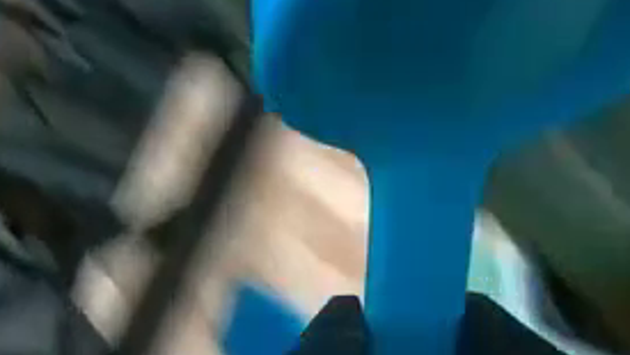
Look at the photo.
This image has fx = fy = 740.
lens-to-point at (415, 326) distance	94 mm
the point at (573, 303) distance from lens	309 mm
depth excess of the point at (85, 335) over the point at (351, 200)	218 mm
